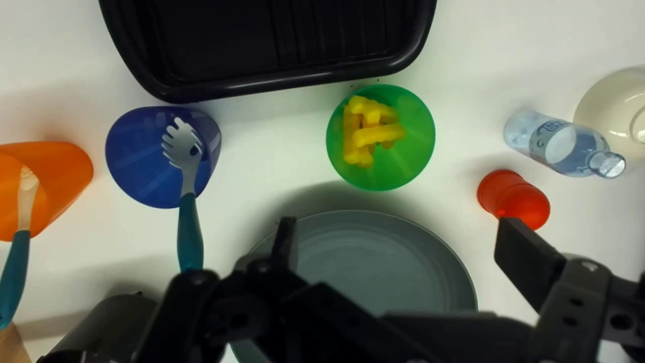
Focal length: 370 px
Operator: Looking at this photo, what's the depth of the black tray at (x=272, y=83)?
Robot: Around 301 mm.
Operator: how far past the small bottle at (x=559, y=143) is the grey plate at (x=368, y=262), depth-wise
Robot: Close to 122 mm.
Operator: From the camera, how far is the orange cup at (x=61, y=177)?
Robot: Depth: 305 mm.
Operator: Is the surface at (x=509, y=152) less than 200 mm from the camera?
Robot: nope
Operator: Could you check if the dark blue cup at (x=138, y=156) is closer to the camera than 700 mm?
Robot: yep
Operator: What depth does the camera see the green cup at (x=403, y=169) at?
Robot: The green cup at (x=403, y=169) sits about 290 mm away.
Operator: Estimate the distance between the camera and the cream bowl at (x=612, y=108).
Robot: Close to 308 mm.
